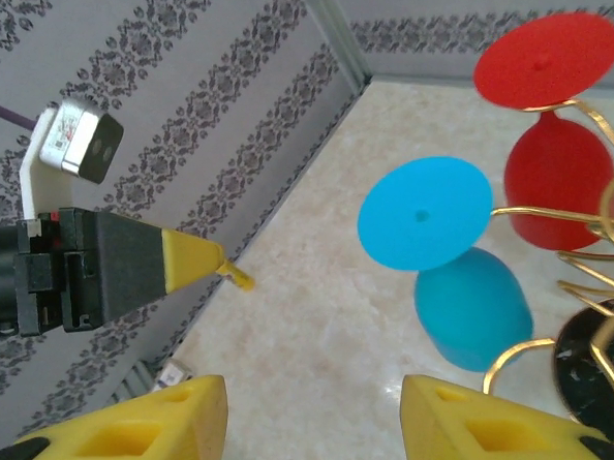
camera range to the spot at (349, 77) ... 88 centimetres
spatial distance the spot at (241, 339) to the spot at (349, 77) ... 59 centimetres
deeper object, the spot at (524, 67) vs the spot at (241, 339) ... the spot at (241, 339)
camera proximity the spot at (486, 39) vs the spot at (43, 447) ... the spot at (43, 447)
